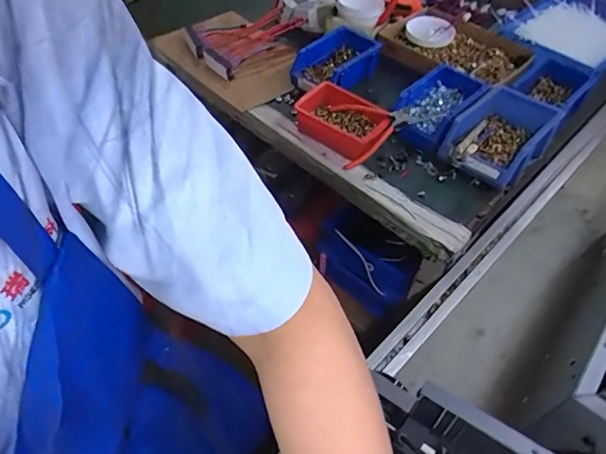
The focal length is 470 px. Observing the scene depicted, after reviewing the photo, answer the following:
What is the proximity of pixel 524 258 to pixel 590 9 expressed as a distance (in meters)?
0.67

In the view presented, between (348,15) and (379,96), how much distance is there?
187 mm

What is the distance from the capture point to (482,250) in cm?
73.4

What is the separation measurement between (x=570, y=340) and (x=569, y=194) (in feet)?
1.02

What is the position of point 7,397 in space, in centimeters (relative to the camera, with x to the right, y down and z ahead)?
(-13.3, 7.7, 20.7)

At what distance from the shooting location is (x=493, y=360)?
24.63 inches

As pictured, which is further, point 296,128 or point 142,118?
point 296,128

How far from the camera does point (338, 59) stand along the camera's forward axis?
96.7cm

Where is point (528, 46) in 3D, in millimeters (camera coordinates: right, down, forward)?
(429, -344, 923)

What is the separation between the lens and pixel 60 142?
199 millimetres

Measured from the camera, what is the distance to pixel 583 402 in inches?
15.71

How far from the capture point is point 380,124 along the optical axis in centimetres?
79.9

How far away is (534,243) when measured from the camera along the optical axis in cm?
74.0

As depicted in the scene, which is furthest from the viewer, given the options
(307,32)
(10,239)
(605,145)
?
(307,32)

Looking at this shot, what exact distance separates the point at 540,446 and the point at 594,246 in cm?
46.1

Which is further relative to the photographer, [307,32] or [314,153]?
[307,32]

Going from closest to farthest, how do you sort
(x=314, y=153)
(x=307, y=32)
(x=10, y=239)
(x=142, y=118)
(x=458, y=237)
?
(x=10, y=239) < (x=142, y=118) < (x=458, y=237) < (x=314, y=153) < (x=307, y=32)

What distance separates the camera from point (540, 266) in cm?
72.6

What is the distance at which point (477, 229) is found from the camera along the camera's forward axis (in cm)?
73.7

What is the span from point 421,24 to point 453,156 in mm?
422

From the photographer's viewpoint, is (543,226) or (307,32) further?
(307,32)

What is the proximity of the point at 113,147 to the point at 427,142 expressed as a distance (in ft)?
2.25

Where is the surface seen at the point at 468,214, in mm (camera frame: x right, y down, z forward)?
(253, -19, 737)
